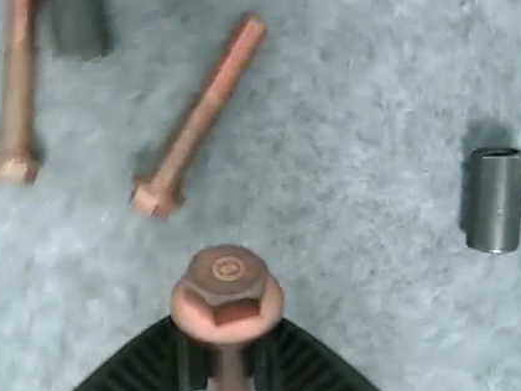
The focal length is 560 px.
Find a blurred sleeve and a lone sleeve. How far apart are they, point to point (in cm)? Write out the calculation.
Blurred sleeve: at (76, 8), depth ≈ 17.4 cm
Lone sleeve: at (495, 198), depth ≈ 18.8 cm
Gap in the image plane ≈ 14.8 cm
Depth gap = 18.8 - 17.4 = 1.4 cm
Total distance = √(gap in the image plane² + depth gap²) = √(14.8² + 1.4²) = 14.9 cm
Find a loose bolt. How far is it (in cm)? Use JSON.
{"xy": [16, 68], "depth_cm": 18.4}
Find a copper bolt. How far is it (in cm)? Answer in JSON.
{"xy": [225, 303], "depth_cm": 10.9}
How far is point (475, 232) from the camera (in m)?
0.194
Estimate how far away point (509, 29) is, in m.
0.185
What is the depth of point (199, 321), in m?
0.111
